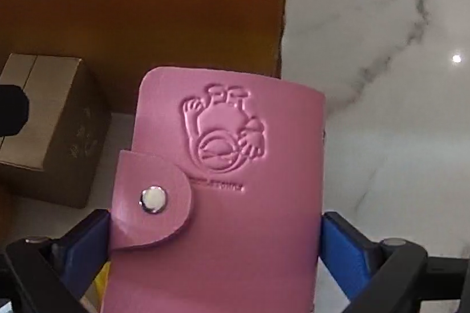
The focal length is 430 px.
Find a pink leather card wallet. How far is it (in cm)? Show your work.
Position in the image: (216, 211)
Endpoints: (112, 200), (320, 219)
Apparent size = √((320 − 112)² + (219 − 200)²) = 209 px
Actual size ≈ 6.6 cm
Distance from the camera = focal length × actual size / apparent size = 430 × 6.6 / 209 = 13.6 cm
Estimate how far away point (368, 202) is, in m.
0.214
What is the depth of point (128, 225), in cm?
12.6
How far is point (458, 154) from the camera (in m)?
0.223
